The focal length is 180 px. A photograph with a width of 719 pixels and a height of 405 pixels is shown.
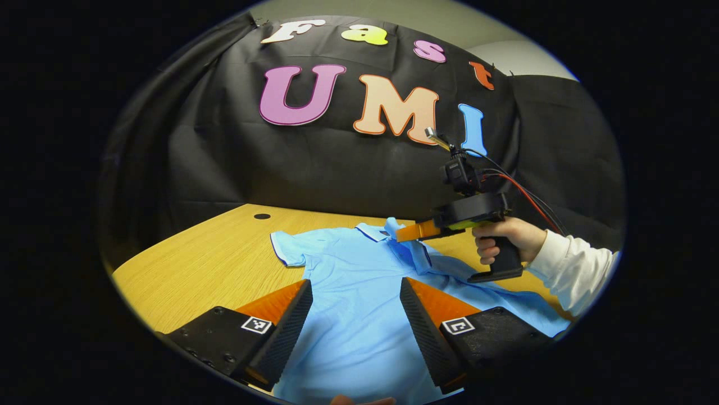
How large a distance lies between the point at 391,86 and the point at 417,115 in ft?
0.533

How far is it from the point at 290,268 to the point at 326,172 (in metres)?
0.411

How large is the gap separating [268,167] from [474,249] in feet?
2.339

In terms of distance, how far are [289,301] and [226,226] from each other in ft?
1.316

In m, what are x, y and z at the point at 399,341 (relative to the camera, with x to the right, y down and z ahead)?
(0.042, 0.158, 0.133)

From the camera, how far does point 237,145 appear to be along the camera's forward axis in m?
0.513

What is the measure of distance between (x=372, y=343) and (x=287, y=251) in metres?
0.235

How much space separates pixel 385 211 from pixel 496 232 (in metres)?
0.484

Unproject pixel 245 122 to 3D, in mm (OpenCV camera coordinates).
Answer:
(-416, -347, 489)

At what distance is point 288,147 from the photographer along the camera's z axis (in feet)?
1.812

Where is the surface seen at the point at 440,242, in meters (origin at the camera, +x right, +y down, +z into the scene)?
(0.222, 0.111, 0.448)

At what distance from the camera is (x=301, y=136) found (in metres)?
0.547

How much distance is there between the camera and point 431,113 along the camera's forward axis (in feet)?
1.846

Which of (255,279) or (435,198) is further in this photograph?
(435,198)

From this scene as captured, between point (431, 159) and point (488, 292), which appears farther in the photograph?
point (431, 159)

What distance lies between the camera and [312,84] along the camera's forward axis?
48.1cm

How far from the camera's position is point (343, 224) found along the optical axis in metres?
0.537

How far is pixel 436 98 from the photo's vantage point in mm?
549

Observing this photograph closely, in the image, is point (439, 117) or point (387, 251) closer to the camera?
point (387, 251)

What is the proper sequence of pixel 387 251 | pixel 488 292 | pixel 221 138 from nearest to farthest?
1. pixel 488 292
2. pixel 387 251
3. pixel 221 138

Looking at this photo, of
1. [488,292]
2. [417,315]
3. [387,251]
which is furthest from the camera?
[387,251]

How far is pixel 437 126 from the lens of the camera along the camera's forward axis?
0.578m

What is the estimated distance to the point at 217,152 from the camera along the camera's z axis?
1.633 ft
